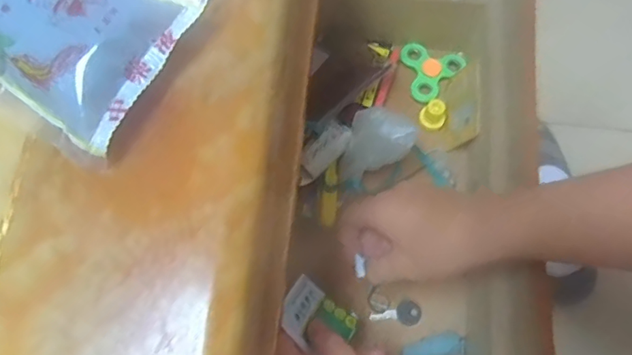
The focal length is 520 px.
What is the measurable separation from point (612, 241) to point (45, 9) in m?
0.302

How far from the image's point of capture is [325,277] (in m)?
0.487

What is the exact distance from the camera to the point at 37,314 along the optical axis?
0.192m

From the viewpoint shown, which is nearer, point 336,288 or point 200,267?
point 200,267

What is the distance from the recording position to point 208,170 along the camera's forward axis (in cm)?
20.8

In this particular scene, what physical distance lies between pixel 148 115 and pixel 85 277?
0.224 feet

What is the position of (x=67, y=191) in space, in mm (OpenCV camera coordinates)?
(-98, 6, 207)

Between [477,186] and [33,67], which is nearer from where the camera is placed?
[33,67]

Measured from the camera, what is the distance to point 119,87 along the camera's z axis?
0.677 feet

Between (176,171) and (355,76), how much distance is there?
0.343 metres

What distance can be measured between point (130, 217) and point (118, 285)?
2.7cm

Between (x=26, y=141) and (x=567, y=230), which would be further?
(x=567, y=230)

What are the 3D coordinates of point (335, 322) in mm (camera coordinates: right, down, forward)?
(15, 109, 394)

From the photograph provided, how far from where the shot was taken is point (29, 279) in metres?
0.196

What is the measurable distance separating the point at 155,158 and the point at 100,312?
62 mm

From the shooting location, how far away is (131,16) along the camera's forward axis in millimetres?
207

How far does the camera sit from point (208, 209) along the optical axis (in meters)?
0.203

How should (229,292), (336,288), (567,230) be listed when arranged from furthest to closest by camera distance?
(336,288), (567,230), (229,292)

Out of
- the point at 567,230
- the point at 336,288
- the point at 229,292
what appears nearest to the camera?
the point at 229,292

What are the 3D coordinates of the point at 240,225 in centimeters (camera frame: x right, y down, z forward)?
(-3.0, 1.9, 20.4)

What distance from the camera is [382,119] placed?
1.465 feet

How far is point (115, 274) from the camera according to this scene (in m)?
0.196

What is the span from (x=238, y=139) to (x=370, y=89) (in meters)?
0.340
